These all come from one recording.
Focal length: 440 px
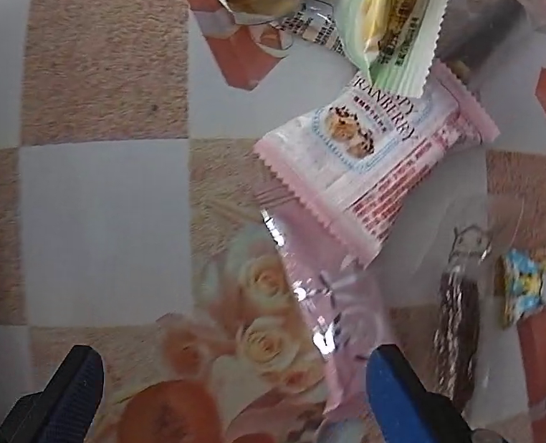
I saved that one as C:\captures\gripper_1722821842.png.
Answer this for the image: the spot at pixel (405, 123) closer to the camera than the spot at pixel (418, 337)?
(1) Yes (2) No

1

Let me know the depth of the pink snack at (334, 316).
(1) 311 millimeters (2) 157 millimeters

2

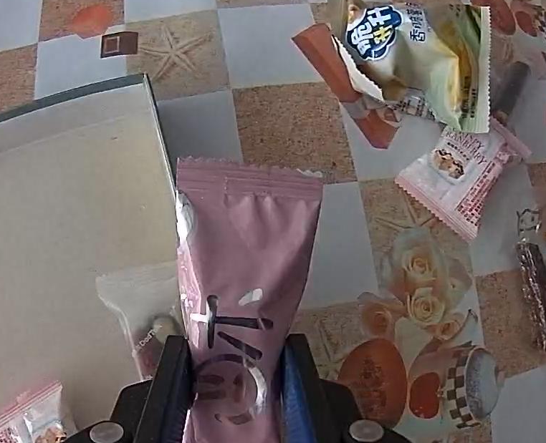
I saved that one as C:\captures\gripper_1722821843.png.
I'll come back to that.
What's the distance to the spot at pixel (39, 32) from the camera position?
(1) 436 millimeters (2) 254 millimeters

2

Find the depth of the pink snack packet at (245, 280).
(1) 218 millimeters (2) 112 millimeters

2

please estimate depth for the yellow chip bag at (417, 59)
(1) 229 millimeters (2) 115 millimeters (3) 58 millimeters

1

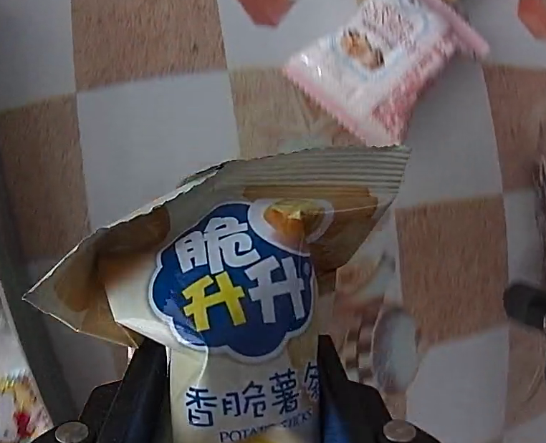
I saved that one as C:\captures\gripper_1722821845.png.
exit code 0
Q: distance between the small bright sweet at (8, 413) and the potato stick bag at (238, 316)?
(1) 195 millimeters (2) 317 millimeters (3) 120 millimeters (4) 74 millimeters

3

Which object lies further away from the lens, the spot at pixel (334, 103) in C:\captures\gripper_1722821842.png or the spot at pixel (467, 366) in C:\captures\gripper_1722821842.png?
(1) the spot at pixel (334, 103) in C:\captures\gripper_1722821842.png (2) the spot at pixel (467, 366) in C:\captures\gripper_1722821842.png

2

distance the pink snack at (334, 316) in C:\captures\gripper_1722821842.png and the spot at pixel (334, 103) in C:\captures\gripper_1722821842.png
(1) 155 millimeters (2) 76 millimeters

2

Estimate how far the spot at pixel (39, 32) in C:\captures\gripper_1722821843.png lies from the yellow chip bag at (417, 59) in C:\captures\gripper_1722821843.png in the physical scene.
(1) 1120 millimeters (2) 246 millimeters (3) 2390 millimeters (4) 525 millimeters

2

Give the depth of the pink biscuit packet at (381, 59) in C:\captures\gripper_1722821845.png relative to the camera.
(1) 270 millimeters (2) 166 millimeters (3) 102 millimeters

2

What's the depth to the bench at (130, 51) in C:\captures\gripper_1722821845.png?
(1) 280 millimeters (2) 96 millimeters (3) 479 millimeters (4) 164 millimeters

4

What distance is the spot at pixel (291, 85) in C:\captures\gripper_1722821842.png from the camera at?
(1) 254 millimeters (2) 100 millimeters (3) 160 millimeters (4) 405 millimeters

3

